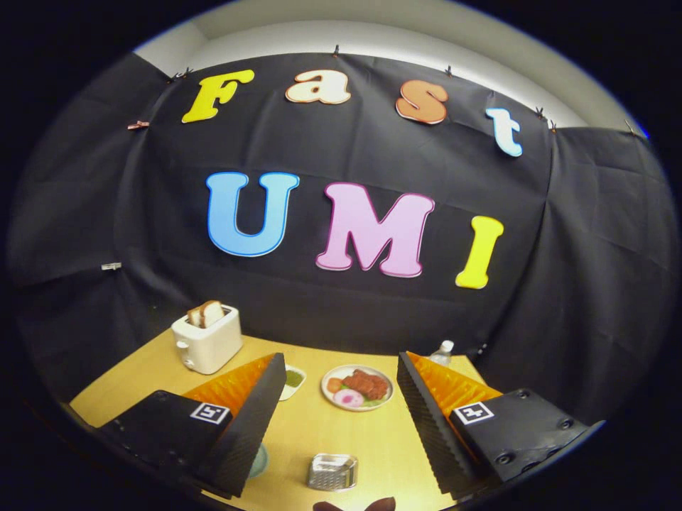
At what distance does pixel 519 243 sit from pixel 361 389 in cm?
77.7

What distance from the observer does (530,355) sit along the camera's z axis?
2.028ft

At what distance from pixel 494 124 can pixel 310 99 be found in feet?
2.09

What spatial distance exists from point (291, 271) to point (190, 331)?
36.7cm

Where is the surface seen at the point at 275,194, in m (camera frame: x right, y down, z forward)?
(-0.193, -0.205, 0.645)

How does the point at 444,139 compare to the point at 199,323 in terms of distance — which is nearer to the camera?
the point at 199,323

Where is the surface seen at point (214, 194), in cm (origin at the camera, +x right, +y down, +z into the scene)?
(-40.5, -22.6, 64.5)

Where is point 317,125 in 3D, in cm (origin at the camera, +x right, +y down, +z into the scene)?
(-7.1, -44.5, 58.8)

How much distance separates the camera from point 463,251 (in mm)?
685

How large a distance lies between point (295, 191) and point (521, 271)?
2.862 ft

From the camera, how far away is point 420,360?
12.3 cm

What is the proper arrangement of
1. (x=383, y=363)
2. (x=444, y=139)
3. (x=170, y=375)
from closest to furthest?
1. (x=170, y=375)
2. (x=444, y=139)
3. (x=383, y=363)

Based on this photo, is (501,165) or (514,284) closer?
(501,165)

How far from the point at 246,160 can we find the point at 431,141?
0.57 meters

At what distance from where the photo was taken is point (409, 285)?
71.4 cm

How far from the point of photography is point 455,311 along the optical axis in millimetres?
740

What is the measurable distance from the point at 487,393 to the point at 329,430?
0.48m

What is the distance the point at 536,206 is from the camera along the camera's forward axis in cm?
63.6

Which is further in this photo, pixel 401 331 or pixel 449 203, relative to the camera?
pixel 401 331

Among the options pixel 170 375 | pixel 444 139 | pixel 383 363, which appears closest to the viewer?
pixel 170 375

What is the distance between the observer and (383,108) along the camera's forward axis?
0.57 meters

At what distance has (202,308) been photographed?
54.6 cm

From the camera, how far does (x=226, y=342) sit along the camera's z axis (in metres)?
0.57
